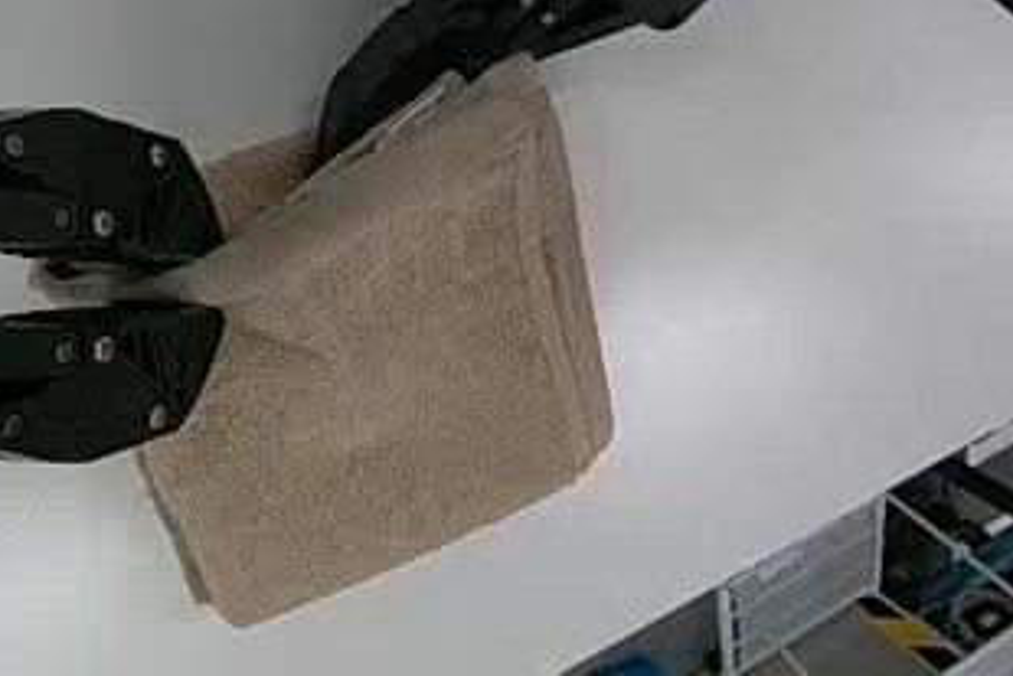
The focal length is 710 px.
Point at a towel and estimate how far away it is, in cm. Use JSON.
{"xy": [403, 413], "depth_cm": 28.5}
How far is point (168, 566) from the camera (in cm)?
32.1
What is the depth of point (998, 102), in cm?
43.2
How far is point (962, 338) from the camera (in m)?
0.497
